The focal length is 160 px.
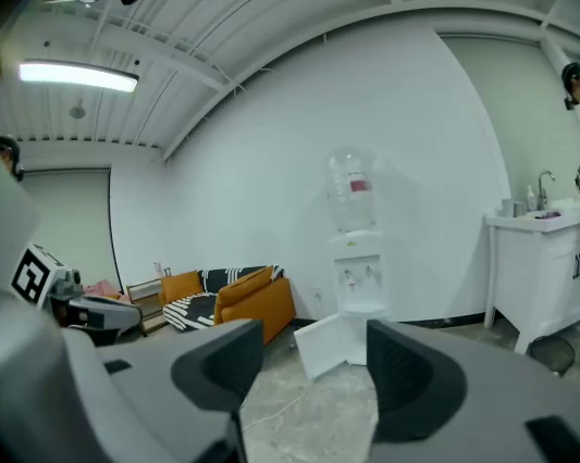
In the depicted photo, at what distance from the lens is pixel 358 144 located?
105.5cm

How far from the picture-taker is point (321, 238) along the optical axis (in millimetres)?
1280

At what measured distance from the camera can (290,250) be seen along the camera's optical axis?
1.458m

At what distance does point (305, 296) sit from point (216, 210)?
1515 millimetres

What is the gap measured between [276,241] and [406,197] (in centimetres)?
112.1

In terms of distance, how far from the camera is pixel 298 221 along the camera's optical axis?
4.539 ft

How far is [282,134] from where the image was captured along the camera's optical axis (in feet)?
4.628

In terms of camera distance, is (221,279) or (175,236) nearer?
(221,279)

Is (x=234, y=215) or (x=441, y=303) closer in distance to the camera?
(x=441, y=303)

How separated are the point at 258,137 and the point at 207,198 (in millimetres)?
1107

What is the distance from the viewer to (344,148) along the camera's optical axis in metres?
0.839

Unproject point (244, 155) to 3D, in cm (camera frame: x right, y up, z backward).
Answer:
(-50.3, 81.9, -169.9)

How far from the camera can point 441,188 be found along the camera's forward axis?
78.3cm

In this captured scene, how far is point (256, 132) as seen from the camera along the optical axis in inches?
62.56

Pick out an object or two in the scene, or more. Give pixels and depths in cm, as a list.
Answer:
- dispenser (356, 253): 77.1 cm

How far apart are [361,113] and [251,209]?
4.259 ft

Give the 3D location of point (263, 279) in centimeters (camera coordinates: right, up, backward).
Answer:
(-21.4, -38.7, -128.6)

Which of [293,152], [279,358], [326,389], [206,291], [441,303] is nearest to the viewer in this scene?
[326,389]
